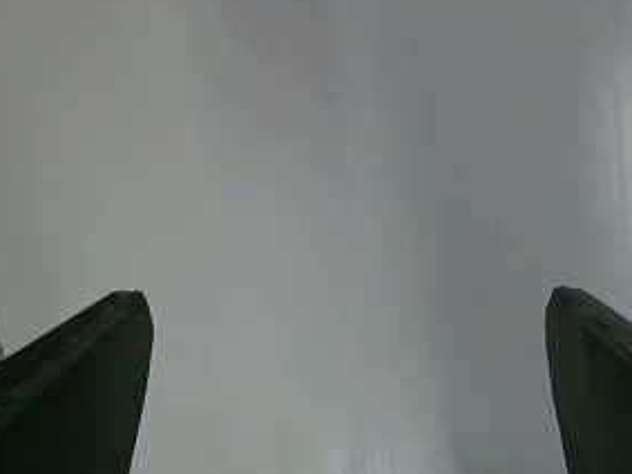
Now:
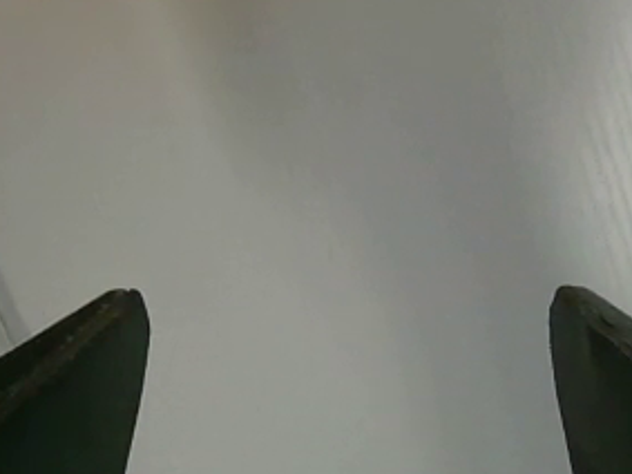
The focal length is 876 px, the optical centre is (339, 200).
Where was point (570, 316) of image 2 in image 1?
on the gripper
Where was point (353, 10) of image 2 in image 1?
out of view
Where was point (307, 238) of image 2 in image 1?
out of view
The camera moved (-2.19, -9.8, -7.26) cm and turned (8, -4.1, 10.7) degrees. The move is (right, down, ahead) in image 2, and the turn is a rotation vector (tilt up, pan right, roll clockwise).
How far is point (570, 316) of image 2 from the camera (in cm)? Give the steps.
Match in image 1: it moves with the camera, so can't triangulate
Depth by eye ≈ 13.5 cm
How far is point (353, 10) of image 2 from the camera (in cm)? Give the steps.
Match in image 1: out of view, so can't triangulate
Depth by eye ≈ 28.8 cm
